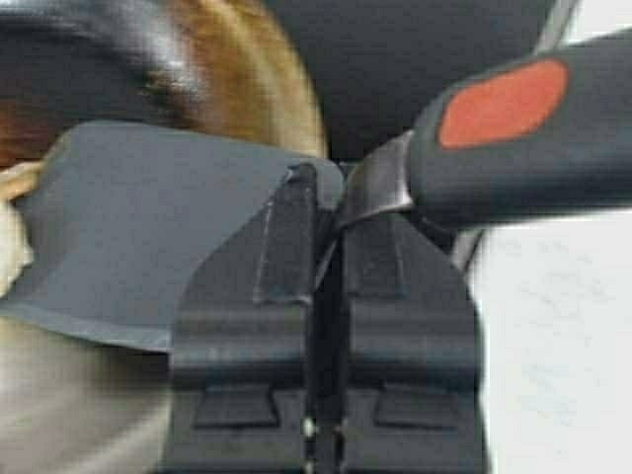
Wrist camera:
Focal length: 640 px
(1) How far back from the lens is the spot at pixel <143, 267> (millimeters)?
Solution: 173 millimetres
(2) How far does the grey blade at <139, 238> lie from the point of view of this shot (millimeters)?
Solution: 177 millimetres
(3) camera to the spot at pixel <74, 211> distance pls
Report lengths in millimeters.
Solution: 186 millimetres
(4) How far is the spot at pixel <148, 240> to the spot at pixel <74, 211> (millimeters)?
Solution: 28 millimetres
